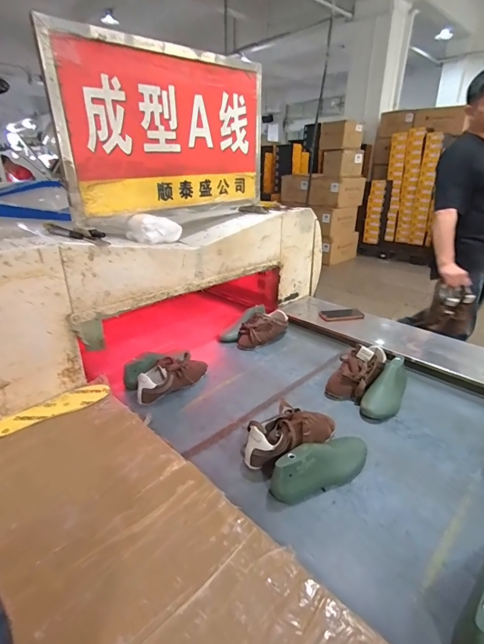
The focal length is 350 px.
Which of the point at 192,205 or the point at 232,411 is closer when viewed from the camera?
the point at 232,411

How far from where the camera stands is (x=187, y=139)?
3.682 ft

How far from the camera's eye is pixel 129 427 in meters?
0.82

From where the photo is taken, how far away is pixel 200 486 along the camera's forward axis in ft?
2.19

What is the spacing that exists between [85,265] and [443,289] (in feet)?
5.25

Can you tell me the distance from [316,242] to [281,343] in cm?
58.1

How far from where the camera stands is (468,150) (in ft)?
5.62

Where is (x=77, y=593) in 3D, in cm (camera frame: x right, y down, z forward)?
(-23.7, 39.2, 50.5)

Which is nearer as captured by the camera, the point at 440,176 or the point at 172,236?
the point at 172,236

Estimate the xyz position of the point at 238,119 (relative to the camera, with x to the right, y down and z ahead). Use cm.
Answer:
(-1.2, -72.5, 123.3)

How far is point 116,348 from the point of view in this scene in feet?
4.05

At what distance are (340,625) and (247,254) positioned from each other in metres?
1.07

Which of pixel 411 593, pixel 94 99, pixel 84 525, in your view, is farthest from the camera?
pixel 94 99

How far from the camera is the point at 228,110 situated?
3.913ft

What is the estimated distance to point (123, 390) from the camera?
102.0 centimetres

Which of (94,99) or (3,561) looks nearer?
(3,561)

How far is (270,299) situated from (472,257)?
1222mm

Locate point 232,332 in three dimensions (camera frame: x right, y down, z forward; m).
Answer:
(-0.037, 0.042, 1.336)

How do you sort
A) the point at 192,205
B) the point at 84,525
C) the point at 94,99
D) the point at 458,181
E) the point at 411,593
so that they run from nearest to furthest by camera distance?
the point at 411,593 < the point at 84,525 < the point at 94,99 < the point at 192,205 < the point at 458,181

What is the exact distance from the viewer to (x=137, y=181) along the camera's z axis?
104.0cm

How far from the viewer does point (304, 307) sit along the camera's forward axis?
1.65 m

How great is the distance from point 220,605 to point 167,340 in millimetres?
1019

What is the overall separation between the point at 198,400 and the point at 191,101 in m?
0.93
